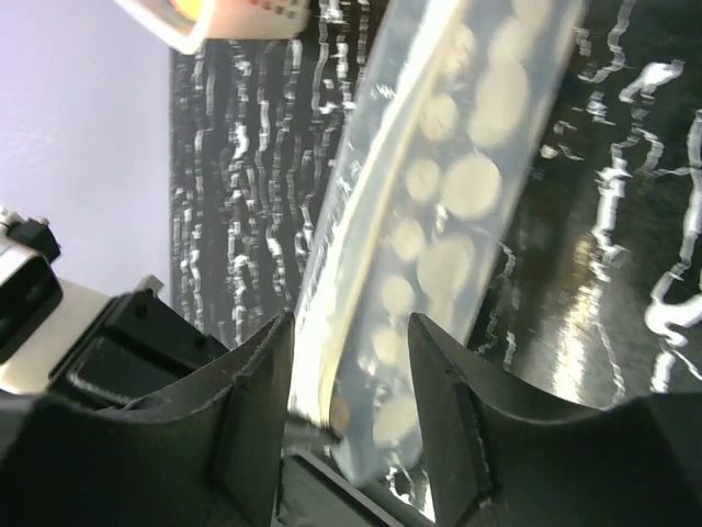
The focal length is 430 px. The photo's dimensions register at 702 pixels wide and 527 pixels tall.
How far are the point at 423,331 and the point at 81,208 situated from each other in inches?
26.58

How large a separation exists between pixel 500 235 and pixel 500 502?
0.206 m

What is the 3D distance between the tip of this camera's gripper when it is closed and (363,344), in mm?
55

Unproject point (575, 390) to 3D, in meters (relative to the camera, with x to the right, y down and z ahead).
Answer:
(0.118, 0.065, 0.228)

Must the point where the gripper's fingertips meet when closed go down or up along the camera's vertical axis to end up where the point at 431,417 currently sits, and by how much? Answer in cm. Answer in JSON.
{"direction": "down", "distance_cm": 1.9}

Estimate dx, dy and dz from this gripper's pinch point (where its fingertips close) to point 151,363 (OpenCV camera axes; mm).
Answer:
(-95, 26, 55)

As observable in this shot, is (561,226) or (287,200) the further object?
(287,200)

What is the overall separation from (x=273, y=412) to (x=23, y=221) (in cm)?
15.3

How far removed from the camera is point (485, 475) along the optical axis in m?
0.064

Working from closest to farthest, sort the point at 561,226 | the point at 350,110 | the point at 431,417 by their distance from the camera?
the point at 431,417
the point at 561,226
the point at 350,110

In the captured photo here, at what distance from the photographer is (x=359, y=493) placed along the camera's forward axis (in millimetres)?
366

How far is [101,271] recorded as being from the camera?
668 mm

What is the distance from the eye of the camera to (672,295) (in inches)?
7.60

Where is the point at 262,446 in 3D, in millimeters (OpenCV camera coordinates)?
(-22, 41, 100)

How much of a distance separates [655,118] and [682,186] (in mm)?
34

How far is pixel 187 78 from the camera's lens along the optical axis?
60.3 cm

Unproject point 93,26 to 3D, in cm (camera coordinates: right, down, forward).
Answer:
(-37.5, -34.6, 60.9)

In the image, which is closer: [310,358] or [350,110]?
[310,358]

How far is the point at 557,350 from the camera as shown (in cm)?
23.4

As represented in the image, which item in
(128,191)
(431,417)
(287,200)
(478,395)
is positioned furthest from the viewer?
(128,191)

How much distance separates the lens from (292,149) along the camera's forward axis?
1.363 ft

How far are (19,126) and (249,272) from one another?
1.300 ft

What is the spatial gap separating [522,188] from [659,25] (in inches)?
3.64

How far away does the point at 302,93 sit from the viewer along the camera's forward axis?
398 mm

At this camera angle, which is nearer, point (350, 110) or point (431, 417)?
point (431, 417)

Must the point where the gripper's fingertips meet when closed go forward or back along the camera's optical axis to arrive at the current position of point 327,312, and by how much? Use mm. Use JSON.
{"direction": "forward", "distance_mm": 42}

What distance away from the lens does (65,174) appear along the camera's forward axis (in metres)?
0.617
